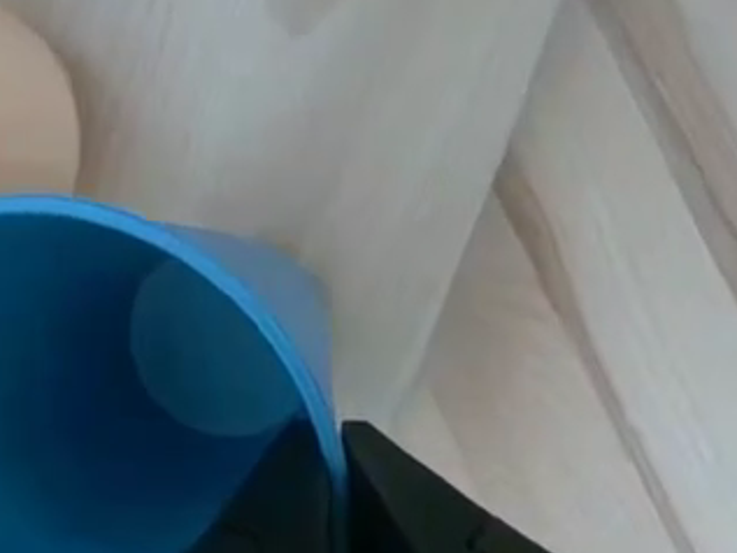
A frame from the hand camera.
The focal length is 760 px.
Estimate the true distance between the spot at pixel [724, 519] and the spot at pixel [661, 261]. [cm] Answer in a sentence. The distance is about 8.3 cm.
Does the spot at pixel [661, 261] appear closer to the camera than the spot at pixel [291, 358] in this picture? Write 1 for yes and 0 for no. 0
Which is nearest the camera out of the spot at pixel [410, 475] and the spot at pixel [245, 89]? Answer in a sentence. It's the spot at pixel [410, 475].
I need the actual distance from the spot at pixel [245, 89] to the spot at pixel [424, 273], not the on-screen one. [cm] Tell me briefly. Best guess: 6.9 cm.
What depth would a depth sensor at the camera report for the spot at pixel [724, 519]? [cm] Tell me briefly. Somewhere near 24.4 cm.
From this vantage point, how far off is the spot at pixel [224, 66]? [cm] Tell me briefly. Looks like 20.4 cm.
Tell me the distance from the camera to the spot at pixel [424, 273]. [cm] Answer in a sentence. It's roughly 20.4 cm from the lens.
